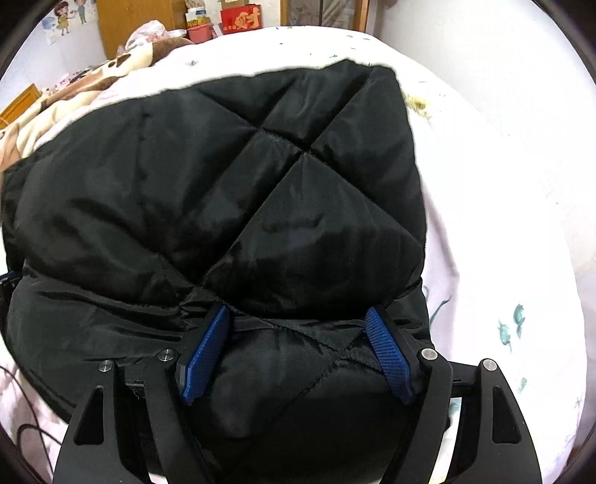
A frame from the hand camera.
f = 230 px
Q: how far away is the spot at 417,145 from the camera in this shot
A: 19.5 centimeters.
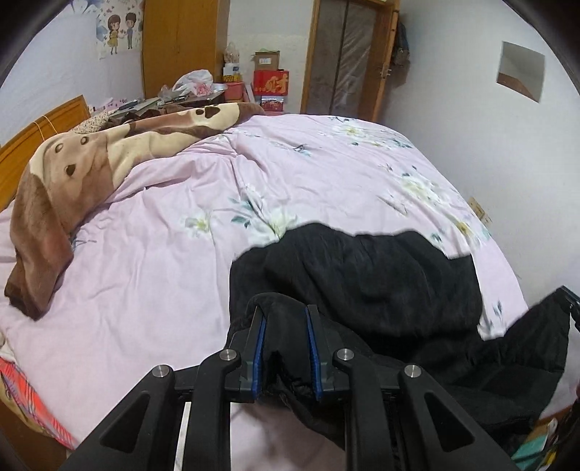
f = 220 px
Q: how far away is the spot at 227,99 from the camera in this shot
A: 190.5 centimeters.
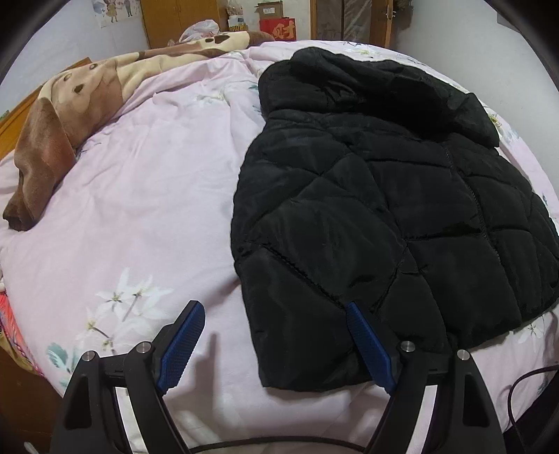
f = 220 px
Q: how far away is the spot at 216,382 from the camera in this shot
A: 11.5 centimeters.
